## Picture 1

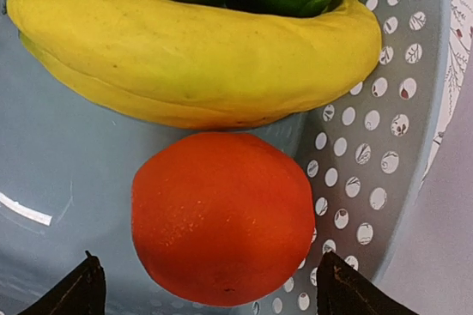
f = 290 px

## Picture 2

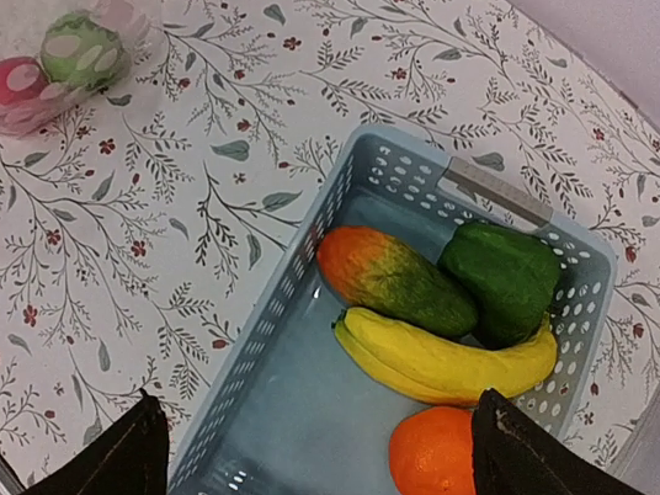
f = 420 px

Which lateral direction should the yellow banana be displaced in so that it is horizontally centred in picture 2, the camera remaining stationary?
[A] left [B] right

A

